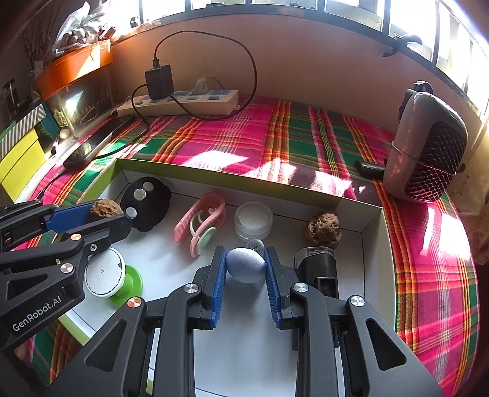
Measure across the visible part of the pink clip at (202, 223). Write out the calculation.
Physical span ~ 2.4 cm
Edge pixels: (187, 211), (213, 232)
Span in pixels = sqrt((213 - 187)**2 + (232 - 211)**2) = 33 px
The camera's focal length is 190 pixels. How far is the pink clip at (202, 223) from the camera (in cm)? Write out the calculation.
Depth = focal length * physical span / span in pixels = 190 * 2.4 / 33 = 13.8 cm
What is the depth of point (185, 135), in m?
0.240
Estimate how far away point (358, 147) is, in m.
0.241
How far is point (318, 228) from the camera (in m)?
0.114
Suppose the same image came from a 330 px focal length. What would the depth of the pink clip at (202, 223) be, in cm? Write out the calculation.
Depth = focal length * physical span / span in pixels = 330 * 2.4 / 33 = 24.0 cm
